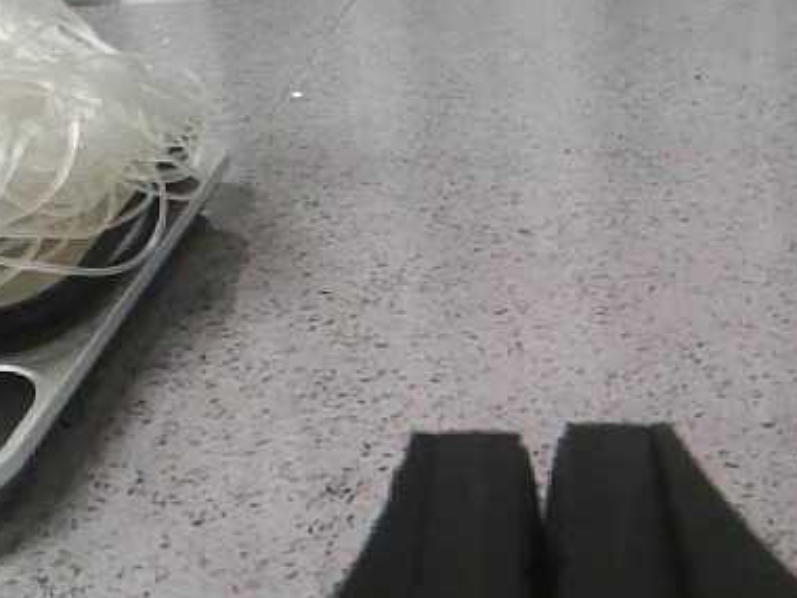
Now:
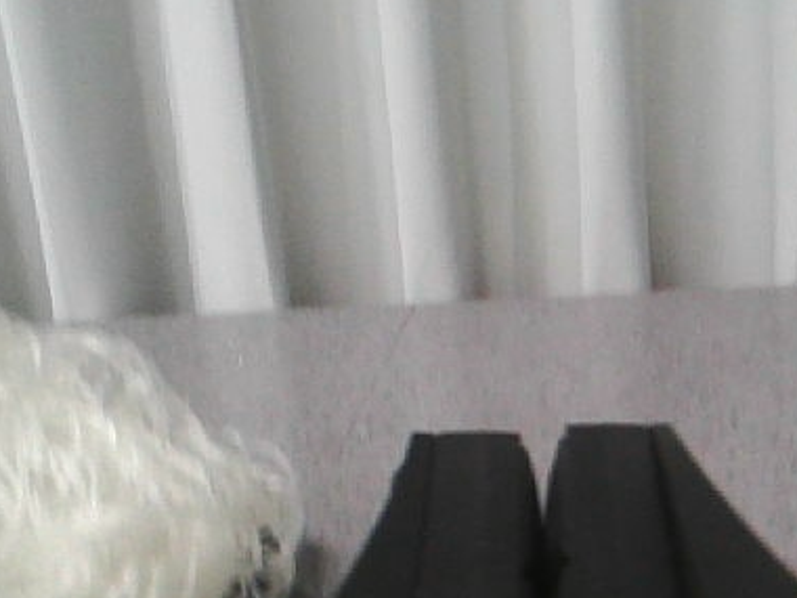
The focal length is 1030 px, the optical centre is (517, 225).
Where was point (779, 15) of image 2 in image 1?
out of view
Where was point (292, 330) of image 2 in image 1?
[224, 15]
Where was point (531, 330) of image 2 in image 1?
[484, 11]
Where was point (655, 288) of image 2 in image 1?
out of view
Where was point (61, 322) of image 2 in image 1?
out of view
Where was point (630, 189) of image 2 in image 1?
out of view
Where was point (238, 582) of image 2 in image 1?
[143, 184]
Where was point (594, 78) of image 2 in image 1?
out of view
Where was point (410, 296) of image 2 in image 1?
out of view
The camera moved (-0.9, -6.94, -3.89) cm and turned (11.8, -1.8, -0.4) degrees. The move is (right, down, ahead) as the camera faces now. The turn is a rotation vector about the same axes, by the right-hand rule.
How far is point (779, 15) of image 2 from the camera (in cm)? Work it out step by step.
In image 1: out of view, so can't triangulate
Depth ≈ 69.9 cm
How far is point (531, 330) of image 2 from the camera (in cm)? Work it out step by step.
In image 1: (484, 11)
Lens distortion: small
With the camera's turn undone = (484, 11) rotated by (-11.8, 1.8, 0.4) degrees = (518, 226)
Parallax in y = 226 − 330 = -104 px
Pixels from centre = 226 − 225 = 1 px
Depth = (focal length × move down − pixels from centre × move ahead) ÷ parallax = (1030 × (-6.94) − 1 × (-3.89)) ÷ (-104) = (-7148.2 − (-3.89)) ÷ (-104) = -7144.31 ÷ (-104) = 68.7 cm
